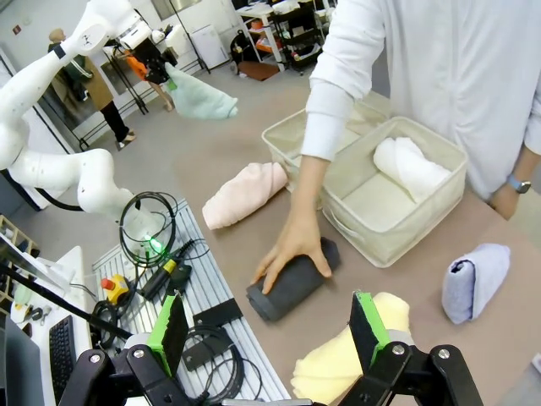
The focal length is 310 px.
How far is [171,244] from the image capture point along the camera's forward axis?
102.1 cm

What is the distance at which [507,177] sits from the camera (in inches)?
22.17

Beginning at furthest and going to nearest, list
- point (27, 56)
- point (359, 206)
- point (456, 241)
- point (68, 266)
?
point (27, 56)
point (68, 266)
point (359, 206)
point (456, 241)

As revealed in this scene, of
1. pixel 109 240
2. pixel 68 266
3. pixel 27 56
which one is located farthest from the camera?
pixel 27 56

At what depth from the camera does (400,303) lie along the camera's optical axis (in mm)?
468

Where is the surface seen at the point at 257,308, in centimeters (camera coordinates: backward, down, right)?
(-58.3, 19.5, -2.6)

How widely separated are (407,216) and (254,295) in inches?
12.66

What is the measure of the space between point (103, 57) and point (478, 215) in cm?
439.3

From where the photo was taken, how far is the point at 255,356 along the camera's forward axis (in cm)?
71.6

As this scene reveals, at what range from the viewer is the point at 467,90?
48.7 cm

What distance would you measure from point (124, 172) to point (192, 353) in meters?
2.824

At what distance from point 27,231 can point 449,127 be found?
4.453 metres

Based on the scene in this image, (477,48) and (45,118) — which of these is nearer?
(477,48)

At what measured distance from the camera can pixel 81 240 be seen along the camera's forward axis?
2515mm

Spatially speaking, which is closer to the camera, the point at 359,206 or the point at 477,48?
the point at 477,48

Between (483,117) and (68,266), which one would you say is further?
(68,266)

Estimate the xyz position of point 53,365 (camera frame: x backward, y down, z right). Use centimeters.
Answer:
(-76.6, 54.1, -75.1)

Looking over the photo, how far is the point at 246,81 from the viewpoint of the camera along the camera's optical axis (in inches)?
133.60

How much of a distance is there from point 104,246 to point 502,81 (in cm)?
272.3

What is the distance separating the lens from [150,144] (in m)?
3.255

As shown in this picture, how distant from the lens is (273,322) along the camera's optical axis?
2.001 feet

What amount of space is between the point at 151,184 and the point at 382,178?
7.979ft

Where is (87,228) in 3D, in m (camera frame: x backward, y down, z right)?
(-2.591, 0.188, -1.770)
